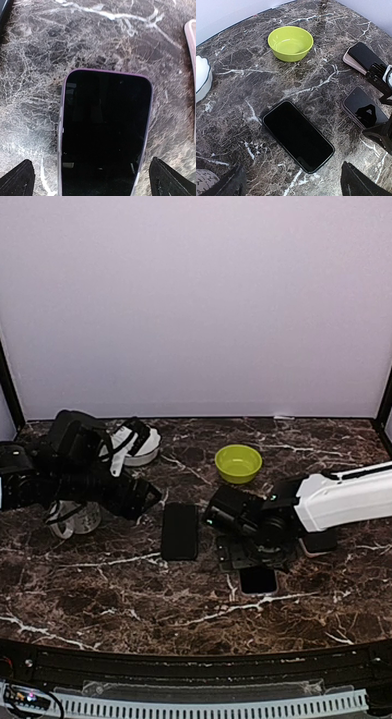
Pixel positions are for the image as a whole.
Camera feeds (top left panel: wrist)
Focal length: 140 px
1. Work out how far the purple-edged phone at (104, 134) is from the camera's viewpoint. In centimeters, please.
roughly 10.8 centimeters
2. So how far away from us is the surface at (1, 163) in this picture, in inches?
roughly 4.6 inches
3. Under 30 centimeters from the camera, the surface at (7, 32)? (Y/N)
Y
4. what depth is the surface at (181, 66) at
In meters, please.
roughly 0.132 meters
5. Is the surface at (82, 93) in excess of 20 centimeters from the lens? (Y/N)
N
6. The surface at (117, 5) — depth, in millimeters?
roughly 125 millimeters
